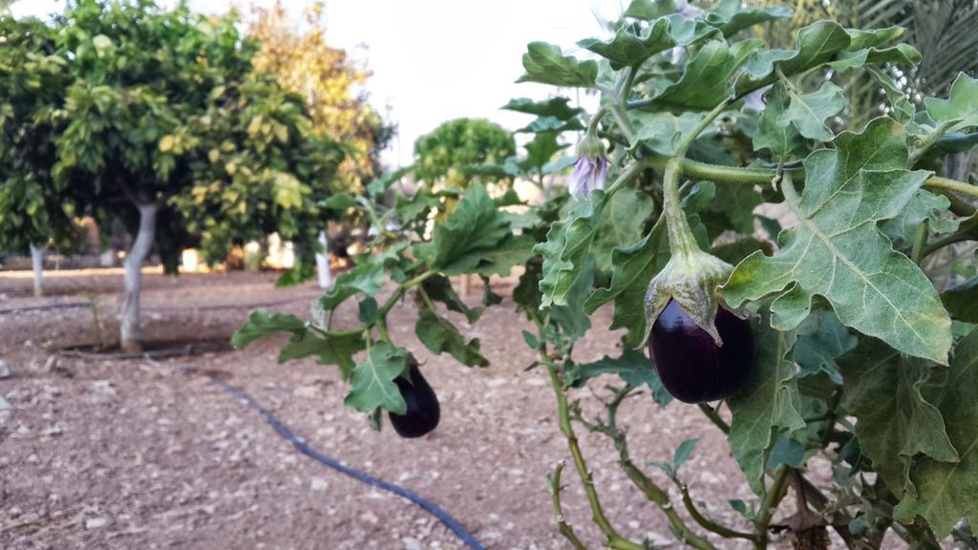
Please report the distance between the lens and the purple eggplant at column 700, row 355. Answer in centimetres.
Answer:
74.6 cm
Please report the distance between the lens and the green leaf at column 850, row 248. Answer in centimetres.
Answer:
69.5 cm
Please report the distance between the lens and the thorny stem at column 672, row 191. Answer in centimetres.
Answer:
76.6 cm
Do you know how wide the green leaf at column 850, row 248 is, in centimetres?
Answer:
11.1 cm
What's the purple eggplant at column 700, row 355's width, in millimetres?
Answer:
66 mm
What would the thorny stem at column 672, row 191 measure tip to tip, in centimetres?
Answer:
9.5 cm
